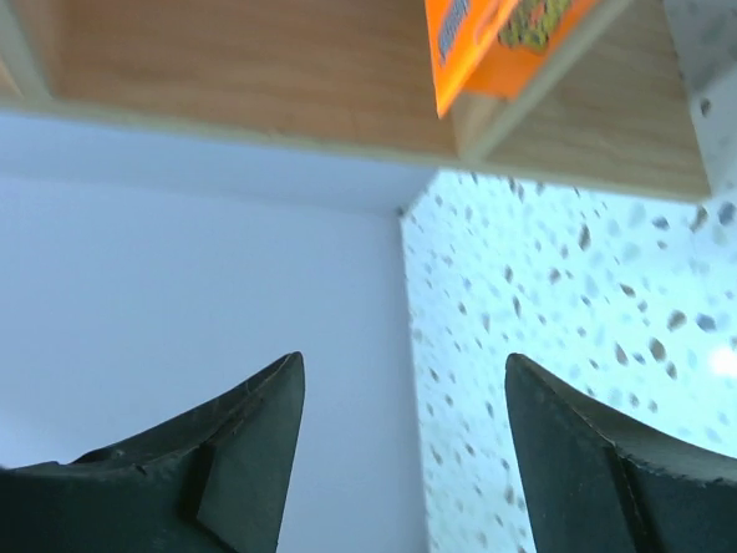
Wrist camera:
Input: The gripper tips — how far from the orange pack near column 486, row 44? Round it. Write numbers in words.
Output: Five inches.
